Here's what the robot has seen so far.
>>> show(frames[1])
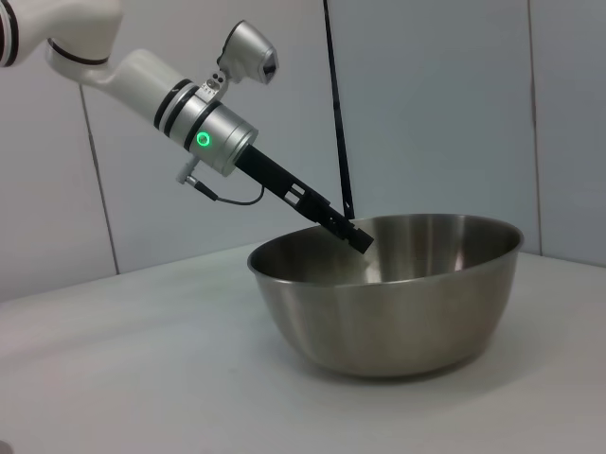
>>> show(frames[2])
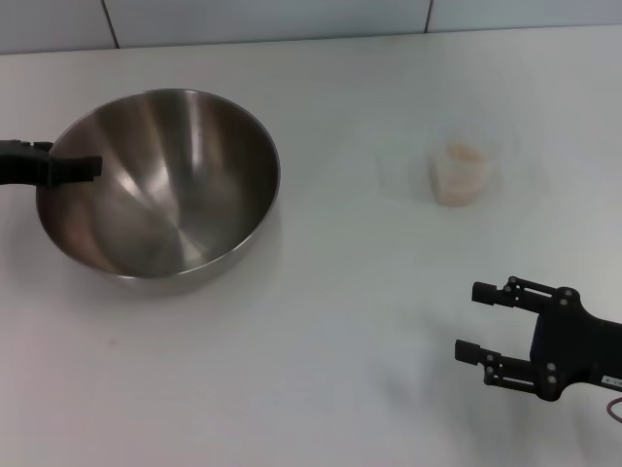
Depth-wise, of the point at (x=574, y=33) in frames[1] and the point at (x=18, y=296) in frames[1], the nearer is the point at (x=574, y=33) in frames[1].
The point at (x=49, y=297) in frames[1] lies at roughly 33 inches from the camera.
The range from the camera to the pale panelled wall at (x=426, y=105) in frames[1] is 33 inches.
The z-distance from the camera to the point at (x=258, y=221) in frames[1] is 41 inches.
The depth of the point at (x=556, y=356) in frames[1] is 18 inches.
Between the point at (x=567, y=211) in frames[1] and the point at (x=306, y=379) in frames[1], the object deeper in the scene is the point at (x=567, y=211) in frames[1].
